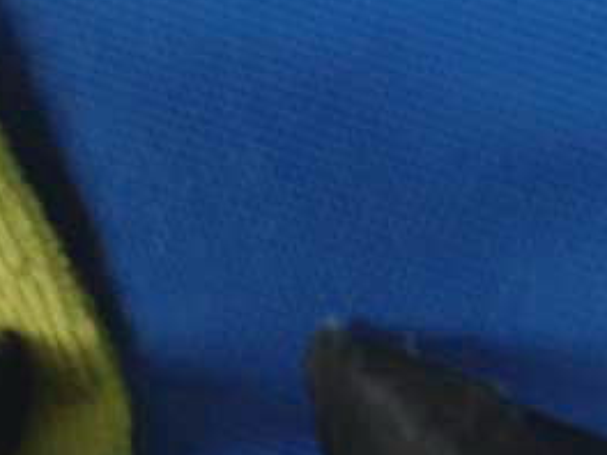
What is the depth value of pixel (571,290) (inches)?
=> 6.3 inches
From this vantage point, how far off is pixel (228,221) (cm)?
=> 16.0 centimetres
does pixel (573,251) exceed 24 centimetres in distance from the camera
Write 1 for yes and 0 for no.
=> 0
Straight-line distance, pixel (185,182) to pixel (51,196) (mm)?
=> 14 millimetres
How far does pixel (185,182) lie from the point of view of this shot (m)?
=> 0.159 metres
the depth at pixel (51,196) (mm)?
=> 159 millimetres
